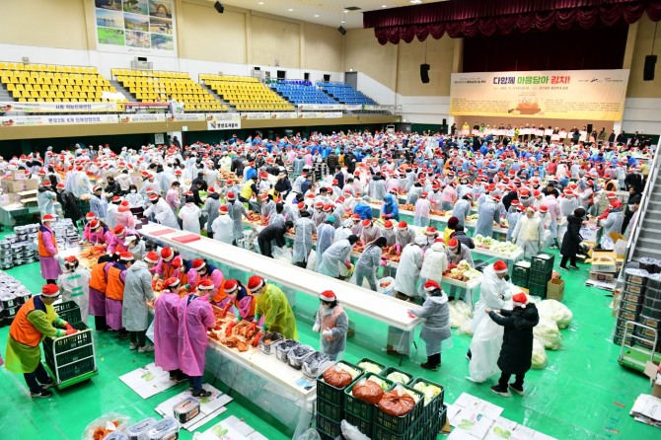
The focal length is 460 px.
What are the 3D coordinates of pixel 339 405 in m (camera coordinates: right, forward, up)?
(0.09, 4.16, -1.70)

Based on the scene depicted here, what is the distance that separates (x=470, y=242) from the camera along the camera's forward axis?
27.2ft

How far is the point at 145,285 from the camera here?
6199 mm

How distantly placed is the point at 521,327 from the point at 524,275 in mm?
3508

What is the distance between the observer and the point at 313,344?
6.90m

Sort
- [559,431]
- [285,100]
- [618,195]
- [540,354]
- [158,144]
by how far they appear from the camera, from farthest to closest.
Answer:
[285,100]
[158,144]
[618,195]
[540,354]
[559,431]

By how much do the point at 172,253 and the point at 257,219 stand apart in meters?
4.08

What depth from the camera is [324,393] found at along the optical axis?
4262mm

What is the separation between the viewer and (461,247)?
25.8 feet

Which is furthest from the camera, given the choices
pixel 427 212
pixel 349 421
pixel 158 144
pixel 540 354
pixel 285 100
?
pixel 285 100

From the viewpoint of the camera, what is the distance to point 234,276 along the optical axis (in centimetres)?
823

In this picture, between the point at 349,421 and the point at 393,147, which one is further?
the point at 393,147

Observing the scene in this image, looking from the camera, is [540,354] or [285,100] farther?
[285,100]

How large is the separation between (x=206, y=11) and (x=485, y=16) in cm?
1651

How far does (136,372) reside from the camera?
6055 millimetres

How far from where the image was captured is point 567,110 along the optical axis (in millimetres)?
27750

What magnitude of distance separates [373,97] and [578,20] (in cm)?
1725

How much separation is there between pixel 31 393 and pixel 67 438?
105 cm

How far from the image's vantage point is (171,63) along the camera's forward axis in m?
26.9

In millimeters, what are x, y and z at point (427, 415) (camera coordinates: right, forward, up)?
(913, 4285, -1840)

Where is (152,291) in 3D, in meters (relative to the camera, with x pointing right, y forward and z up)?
(-2.43, 6.23, -0.98)

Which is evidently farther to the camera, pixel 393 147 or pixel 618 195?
pixel 393 147

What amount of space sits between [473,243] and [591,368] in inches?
112
